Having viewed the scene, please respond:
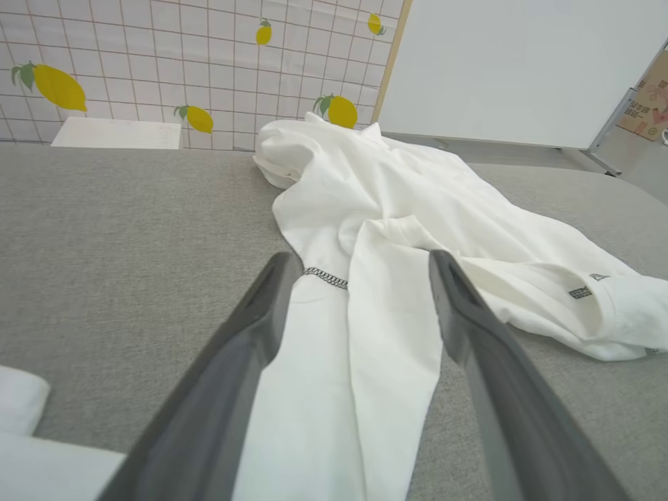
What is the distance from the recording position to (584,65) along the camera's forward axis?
1113 mm

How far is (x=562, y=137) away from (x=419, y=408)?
1576 mm

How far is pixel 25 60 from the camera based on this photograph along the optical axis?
60.5 centimetres

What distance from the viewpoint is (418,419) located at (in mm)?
175

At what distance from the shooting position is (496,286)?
224 millimetres

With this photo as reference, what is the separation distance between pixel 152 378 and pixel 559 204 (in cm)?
44.5

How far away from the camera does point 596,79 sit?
1.170 meters

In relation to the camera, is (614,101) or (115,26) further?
(614,101)

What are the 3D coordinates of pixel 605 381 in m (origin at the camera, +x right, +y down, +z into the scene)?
(0.185, 0.090, 0.221)

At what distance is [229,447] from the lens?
0.066m

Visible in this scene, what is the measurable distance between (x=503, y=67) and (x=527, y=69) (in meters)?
0.095

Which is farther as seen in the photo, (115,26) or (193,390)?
(115,26)

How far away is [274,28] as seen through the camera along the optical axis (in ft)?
2.200

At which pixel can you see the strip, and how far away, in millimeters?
[362,328], 201 millimeters

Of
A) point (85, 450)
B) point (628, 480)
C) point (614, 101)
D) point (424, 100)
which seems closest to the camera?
point (85, 450)

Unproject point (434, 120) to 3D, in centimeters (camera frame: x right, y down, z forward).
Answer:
(34.3, -44.5, 112.9)

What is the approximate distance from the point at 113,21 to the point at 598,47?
1.423m

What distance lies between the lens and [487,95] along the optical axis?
110.7 centimetres
